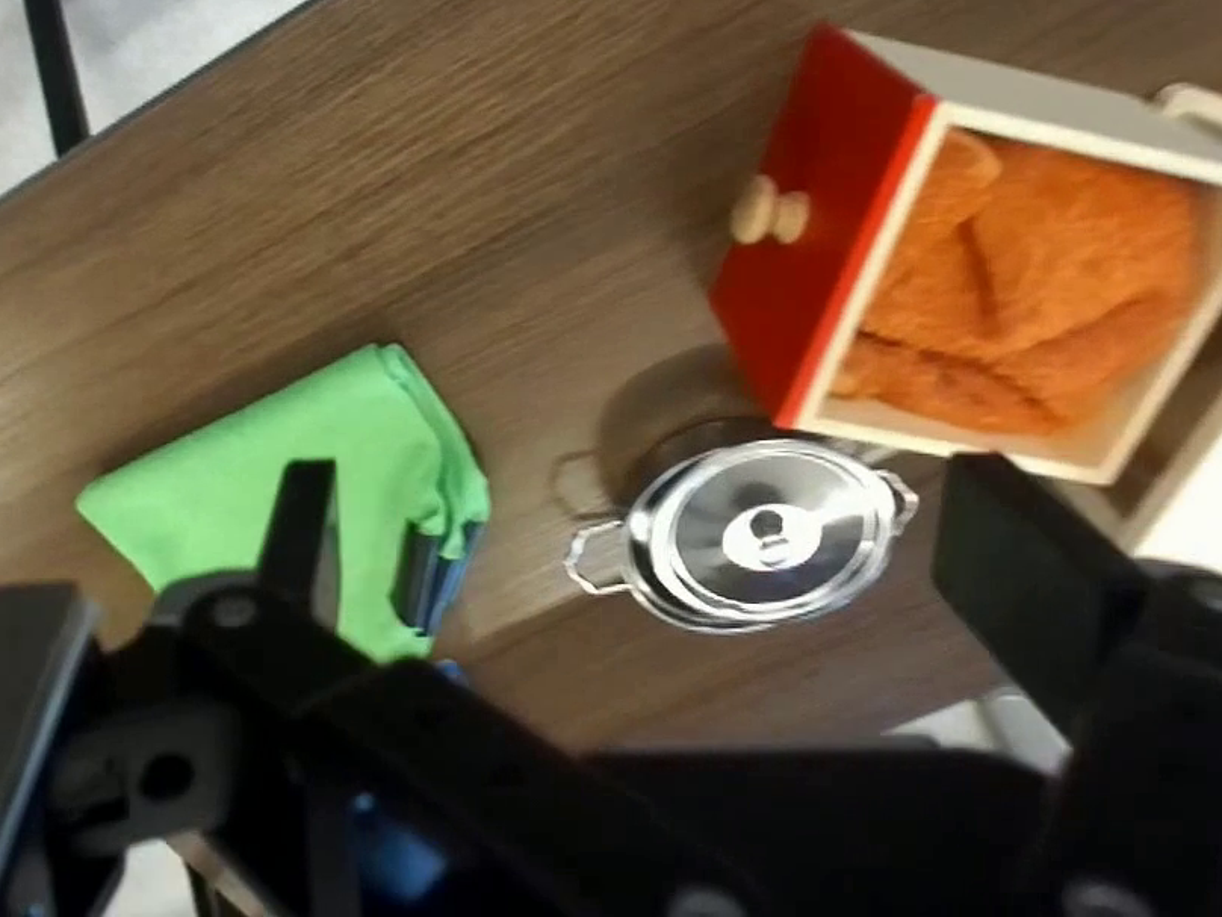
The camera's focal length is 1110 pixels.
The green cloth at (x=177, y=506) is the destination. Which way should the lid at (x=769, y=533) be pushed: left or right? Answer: Left
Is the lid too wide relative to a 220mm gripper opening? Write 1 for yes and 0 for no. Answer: 0
